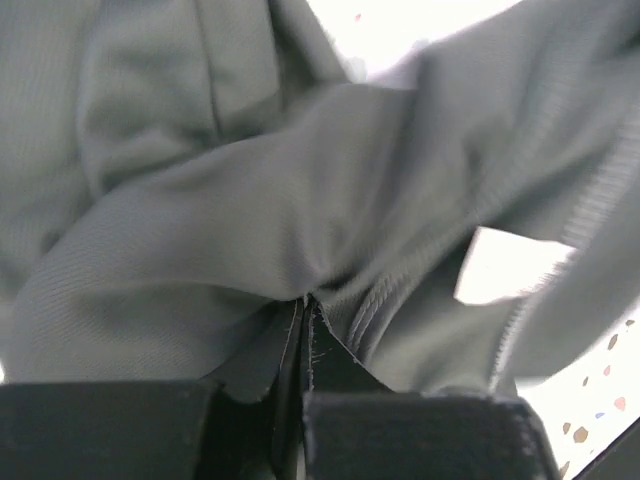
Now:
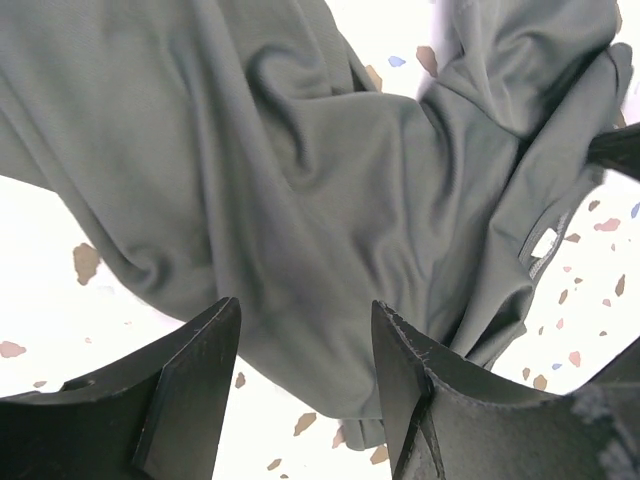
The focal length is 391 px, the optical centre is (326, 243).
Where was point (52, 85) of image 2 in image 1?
out of view
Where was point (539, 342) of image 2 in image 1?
[583, 393]
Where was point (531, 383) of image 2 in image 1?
[570, 437]
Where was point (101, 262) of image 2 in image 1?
hidden
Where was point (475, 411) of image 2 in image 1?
on the gripper
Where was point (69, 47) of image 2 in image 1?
out of view
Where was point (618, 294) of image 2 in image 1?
out of view
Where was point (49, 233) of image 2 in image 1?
out of view
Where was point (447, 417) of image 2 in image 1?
on the gripper
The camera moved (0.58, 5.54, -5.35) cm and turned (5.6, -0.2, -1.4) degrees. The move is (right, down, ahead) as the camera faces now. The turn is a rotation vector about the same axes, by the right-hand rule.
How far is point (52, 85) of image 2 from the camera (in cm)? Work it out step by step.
Match in image 1: out of view, so can't triangulate
Estimated depth ~ 17.0 cm
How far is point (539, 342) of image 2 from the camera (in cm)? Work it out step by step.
Match in image 1: (583, 393)
Lens distortion: small
Corrected for the turn = (583, 393) rotated by (-5.6, 0.2, 1.4) degrees = (592, 446)
Disparity in y = 446 - 342 = 104 px
Pixels from centre = 446 - 243 = 203 px
Depth = (focal length * move down - pixels from centre * move ahead) / disparity = (391 * 5.54 - 203 * (-5.35)) / 104 = (2166.14 - (-1086.05)) / 104 = 3252.19 / 104 = 31.3 cm
